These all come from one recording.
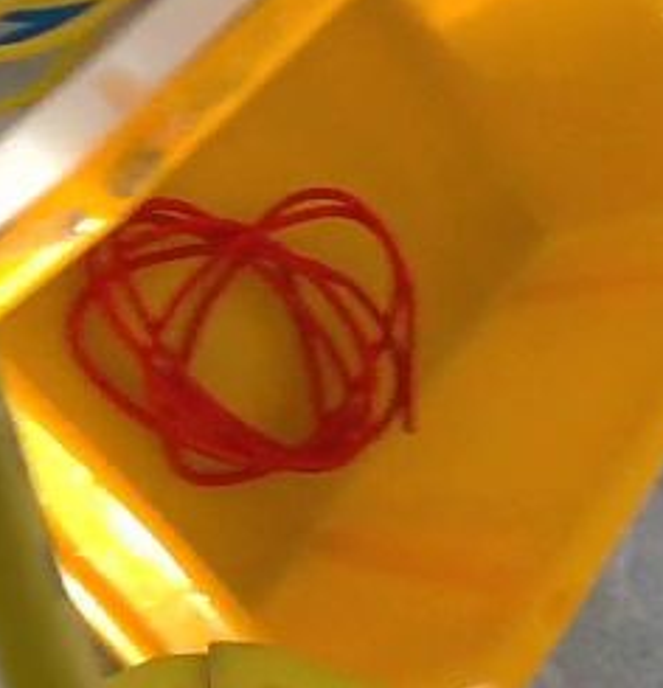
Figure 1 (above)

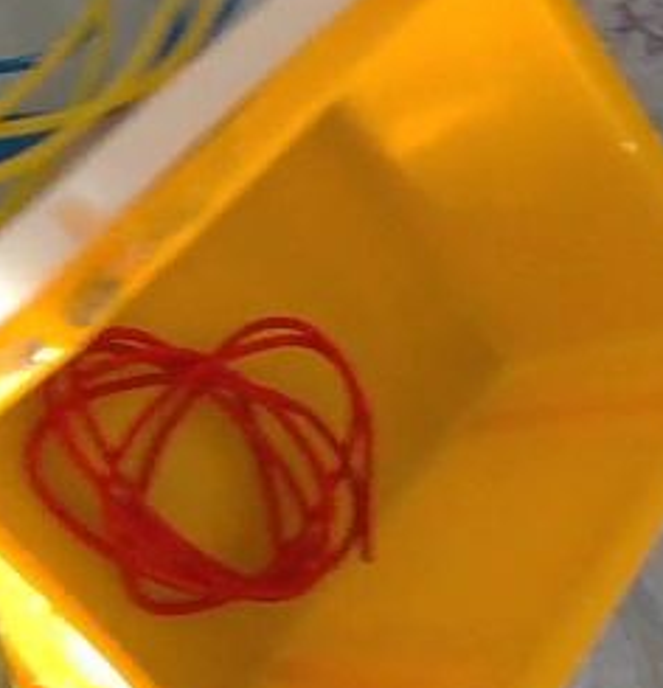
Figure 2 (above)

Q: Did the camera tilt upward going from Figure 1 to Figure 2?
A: Yes
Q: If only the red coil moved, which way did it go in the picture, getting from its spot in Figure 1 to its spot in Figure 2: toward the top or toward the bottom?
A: Toward the bottom
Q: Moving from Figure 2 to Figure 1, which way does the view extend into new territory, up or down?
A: Down
